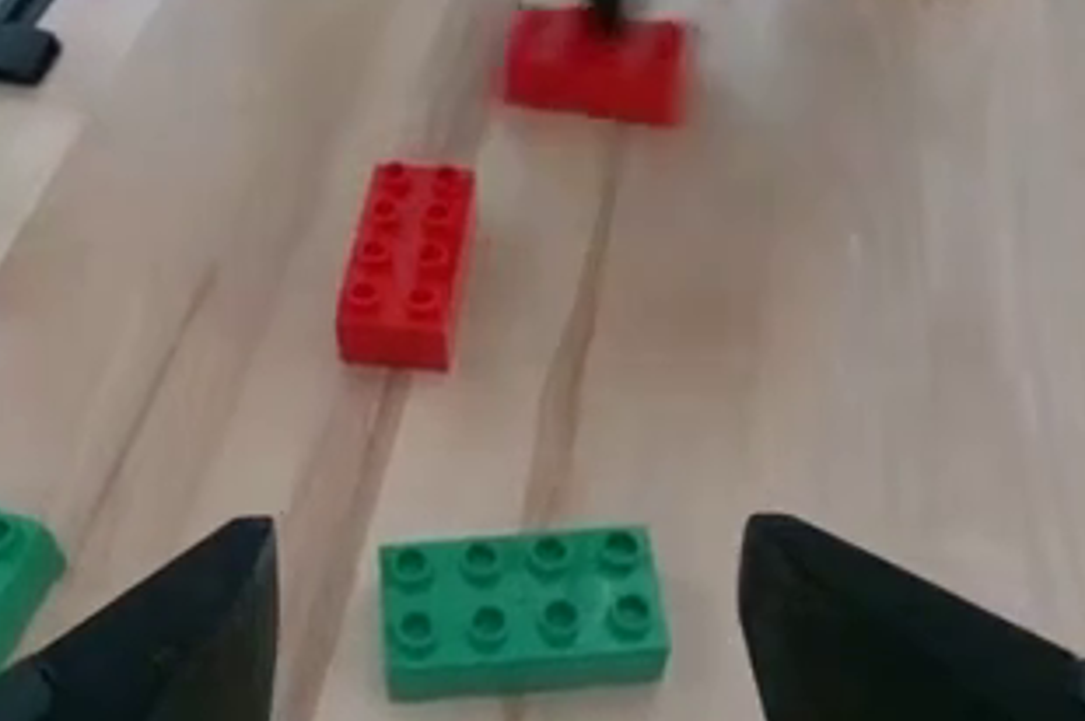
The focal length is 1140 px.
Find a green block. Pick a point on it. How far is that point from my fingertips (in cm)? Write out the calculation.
Where the fingertips would meet: pixel (501, 561), depth ≈ 10.9 cm
Green block: pixel (519, 610), depth ≈ 25.4 cm
Forward = object depth − fingertip depth = 25.4 − 10.9 = 14.5 cm
Right of the fingertips ≈ 1.8 cm
Down from the fingertips ≈ 3.6 cm
Total distance = √(forward² + right² + down²) = √(14.5² + 1.8² + 3.6²) = 15.0 cm
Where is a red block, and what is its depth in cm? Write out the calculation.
Location: (404, 267)
Edge pixels: (352, 256), (463, 274)
Span in the image = √((463 − 352)² + (274 − 256)²) = 112 px
Actual span ≈ 3.1 cm
Distance = focal length × actual span / span in the image = 1140 × 3.1 / 112 = 31.6 cm
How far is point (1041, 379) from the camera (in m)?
0.304
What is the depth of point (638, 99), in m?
0.374
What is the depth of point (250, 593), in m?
0.089
